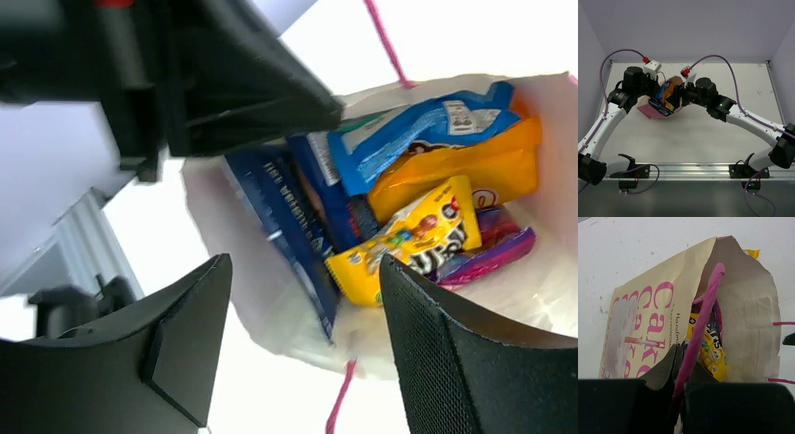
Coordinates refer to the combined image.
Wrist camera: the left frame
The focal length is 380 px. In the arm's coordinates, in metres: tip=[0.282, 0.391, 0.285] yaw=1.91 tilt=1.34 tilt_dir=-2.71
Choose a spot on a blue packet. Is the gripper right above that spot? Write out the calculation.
Blue packet: pixel (422, 129)
Where the gripper would land: (375, 313)
Gap right in the picture ≈ 0.051 m
Gap up in the picture ≈ 0.112 m
Picture right, in the arm's axes = (cos(yaw), sin(yaw)) = (cos(1.91), sin(1.91)) = (-0.333, 0.943)
Picture up, in the arm's axes = (-sin(yaw), cos(yaw)) = (-0.943, -0.333)
Move = gap right × picture right + gap up × picture up = 0.051 × (-0.333, 0.943) + 0.112 × (-0.943, -0.333) = (-0.123, 0.011) m
Goal = tip + move = (0.282, 0.391) + (-0.123, 0.011) = (0.159, 0.402) m
Distance to move = √((-0.123)² + 0.011²) = 0.123 m
Lined up (within 0.02 m)? 0.123 ≥ 0.02, so no
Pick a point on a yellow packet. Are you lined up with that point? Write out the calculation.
Yellow packet: pixel (414, 239)
Where the gripper would land: (375, 313)
Gap right in the picture ≈ 0.033 m
Gap up in the picture ≈ 0.050 m
Picture right, in the arm's axes = (cos(yaw), sin(yaw)) = (cos(1.91), sin(1.91)) = (-0.333, 0.943)
Picture up, in the arm's axes = (-sin(yaw), cos(yaw)) = (-0.943, -0.333)
Move = gap right × picture right + gap up × picture up = 0.033 × (-0.333, 0.943) + 0.050 × (-0.943, -0.333) = (-0.058, 0.014) m
Goal = tip + move = (0.282, 0.391) + (-0.058, 0.014) = (0.224, 0.405) m
Distance to move = √((-0.058)² + 0.014²) = 0.060 m
Lined up (within 0.02 m)? 0.060 ≥ 0.02, so no
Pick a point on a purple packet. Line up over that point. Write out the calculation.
Purple packet: pixel (494, 249)
Where the gripper would land: (375, 313)
Gap right in the picture ≈ 0.086 m
Gap up in the picture ≈ 0.042 m
Picture right, in the arm's axes = (cos(yaw), sin(yaw)) = (cos(1.91), sin(1.91)) = (-0.333, 0.943)
Picture up, in the arm's axes = (-sin(yaw), cos(yaw)) = (-0.943, -0.333)
Move = gap right × picture right + gap up × picture up = 0.086 × (-0.333, 0.943) + 0.042 × (-0.943, -0.333) = (-0.068, 0.067) m
Goal = tip + move = (0.282, 0.391) + (-0.068, 0.067) = (0.214, 0.458) m
Distance to move = √((-0.068)² + 0.067²) = 0.095 m
Lined up before the move (within 0.02 m)? 0.095 ≥ 0.02, so no
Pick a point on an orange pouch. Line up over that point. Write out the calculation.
Orange pouch: pixel (472, 172)
Where the gripper would land: (375, 313)
Gap right in the picture ≈ 0.079 m
Gap up in the picture ≈ 0.095 m
Picture right, in the arm's axes = (cos(yaw), sin(yaw)) = (cos(1.91), sin(1.91)) = (-0.333, 0.943)
Picture up, in the arm's axes = (-sin(yaw), cos(yaw)) = (-0.943, -0.333)
Move = gap right × picture right + gap up × picture up = 0.079 × (-0.333, 0.943) + 0.095 × (-0.943, -0.333) = (-0.116, 0.043) m
Goal = tip + move = (0.282, 0.391) + (-0.116, 0.043) = (0.166, 0.434) m
Distance to move = √((-0.116)² + 0.043²) = 0.124 m
Lined up before the move (within 0.02 m)? 0.124 ≥ 0.02, so no
